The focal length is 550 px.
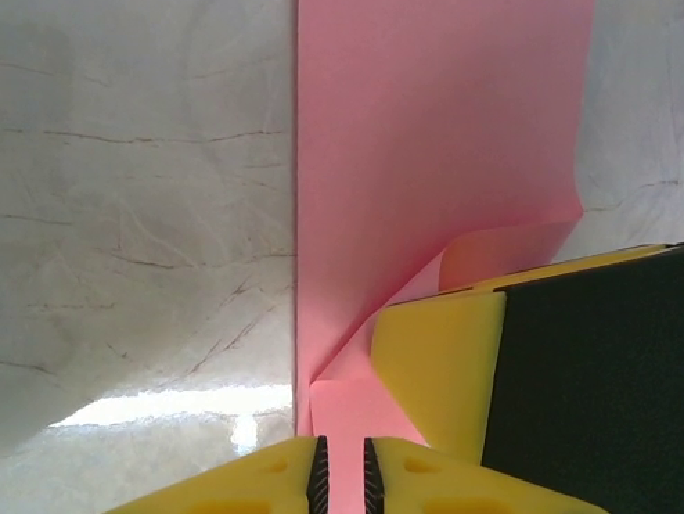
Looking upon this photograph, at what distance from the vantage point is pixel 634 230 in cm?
19.3

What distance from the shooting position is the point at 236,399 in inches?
4.75

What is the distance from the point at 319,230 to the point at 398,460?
0.06 m

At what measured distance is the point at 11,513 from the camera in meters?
0.10

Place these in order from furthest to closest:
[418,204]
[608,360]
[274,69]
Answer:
[418,204]
[274,69]
[608,360]

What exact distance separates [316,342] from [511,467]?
53 millimetres

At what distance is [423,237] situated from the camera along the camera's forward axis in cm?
13.9

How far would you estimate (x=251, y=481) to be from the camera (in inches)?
2.87

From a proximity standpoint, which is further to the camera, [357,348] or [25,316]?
[357,348]

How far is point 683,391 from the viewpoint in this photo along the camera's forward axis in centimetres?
8.1

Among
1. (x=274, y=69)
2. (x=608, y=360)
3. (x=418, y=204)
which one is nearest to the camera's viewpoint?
(x=608, y=360)

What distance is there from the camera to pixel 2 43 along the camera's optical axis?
0.08m

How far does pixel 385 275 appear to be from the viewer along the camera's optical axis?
5.32 inches

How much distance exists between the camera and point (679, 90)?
0.19 m

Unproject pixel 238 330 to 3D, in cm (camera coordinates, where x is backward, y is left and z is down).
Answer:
(-11.7, 2.2, 1.6)

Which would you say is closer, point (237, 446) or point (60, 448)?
point (60, 448)

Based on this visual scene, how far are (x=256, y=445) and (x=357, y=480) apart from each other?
36mm

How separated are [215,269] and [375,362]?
42mm

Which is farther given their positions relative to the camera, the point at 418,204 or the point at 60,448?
the point at 418,204

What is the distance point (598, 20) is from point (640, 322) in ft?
0.36

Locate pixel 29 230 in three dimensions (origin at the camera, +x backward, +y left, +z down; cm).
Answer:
(-9.0, 5.2, -0.4)

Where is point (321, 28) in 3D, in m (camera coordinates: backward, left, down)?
(-0.110, 0.004, -0.046)

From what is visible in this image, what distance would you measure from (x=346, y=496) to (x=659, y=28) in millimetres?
172
